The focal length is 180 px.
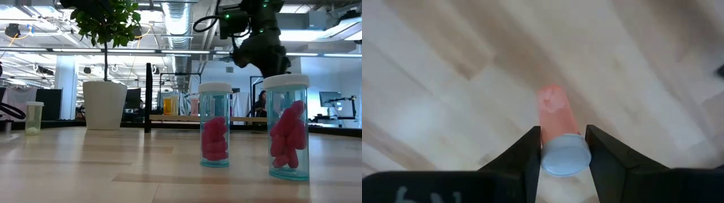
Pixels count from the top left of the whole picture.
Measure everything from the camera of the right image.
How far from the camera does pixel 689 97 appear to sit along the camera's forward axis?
7.95 inches

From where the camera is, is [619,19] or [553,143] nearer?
[553,143]

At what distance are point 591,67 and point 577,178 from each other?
16.2cm

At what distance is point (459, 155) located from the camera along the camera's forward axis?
0.25 m

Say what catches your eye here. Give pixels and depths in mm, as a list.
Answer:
- pinkish bottle (557, 127): 108 mm

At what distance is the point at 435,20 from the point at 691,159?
34.4cm

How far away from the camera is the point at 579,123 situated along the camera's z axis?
0.22m

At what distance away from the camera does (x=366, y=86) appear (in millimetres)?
204

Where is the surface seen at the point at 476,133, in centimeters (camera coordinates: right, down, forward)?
(-8.6, 4.0, 23.0)

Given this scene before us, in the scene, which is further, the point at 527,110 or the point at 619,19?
the point at 527,110

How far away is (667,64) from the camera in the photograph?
0.19 m

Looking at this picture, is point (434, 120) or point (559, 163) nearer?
point (559, 163)

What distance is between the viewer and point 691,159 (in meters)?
0.24

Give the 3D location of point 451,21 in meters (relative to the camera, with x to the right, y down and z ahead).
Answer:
(-0.088, -0.077, 0.171)

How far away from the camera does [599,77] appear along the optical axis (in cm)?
19.4

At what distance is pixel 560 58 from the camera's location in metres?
0.18

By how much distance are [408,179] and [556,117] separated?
8.9 cm
